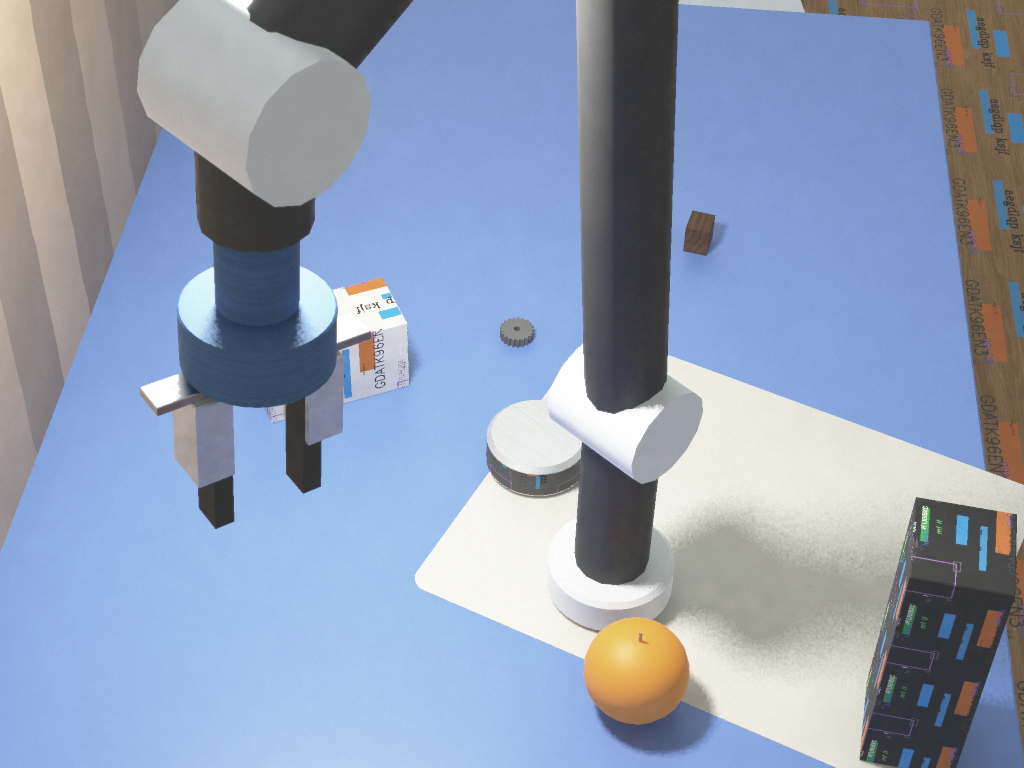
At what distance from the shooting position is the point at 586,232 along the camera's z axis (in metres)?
1.144

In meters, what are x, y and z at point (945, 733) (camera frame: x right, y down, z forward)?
(0.306, 0.246, 1.276)

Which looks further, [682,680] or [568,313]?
[568,313]

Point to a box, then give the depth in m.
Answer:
[939,634], 1.204 m

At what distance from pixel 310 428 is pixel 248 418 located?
57.2 cm

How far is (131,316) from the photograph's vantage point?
1.641 meters

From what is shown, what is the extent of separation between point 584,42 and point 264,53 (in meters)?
0.267

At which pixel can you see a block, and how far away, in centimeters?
[699, 233], 170.0 centimeters

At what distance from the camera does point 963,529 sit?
1201mm

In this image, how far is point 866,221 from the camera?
175.8cm

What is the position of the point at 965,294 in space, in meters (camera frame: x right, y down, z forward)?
(0.712, -0.141, 2.842)

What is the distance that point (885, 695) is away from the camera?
1261mm

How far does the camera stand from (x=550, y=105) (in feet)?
6.174

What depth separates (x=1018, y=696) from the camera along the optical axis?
229.9 centimetres

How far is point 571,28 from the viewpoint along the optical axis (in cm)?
198.3

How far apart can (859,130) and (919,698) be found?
30.58 inches

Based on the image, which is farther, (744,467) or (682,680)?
(744,467)

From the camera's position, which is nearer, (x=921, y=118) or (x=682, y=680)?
(x=682, y=680)

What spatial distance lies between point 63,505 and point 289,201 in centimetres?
70.6
